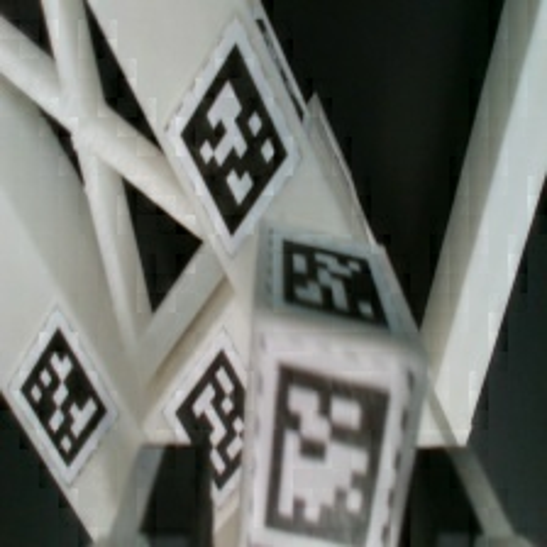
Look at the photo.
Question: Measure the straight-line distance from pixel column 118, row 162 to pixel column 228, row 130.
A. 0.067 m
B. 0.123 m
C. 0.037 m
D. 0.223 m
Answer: C. 0.037 m

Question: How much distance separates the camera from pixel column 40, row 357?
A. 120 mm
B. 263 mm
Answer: A. 120 mm

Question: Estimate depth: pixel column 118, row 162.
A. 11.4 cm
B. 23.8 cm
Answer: A. 11.4 cm

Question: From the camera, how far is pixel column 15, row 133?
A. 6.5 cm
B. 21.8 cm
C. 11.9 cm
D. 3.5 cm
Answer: C. 11.9 cm

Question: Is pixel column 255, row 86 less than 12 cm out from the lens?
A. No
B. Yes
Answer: B. Yes

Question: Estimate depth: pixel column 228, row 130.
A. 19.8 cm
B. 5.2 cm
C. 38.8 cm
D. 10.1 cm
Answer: D. 10.1 cm

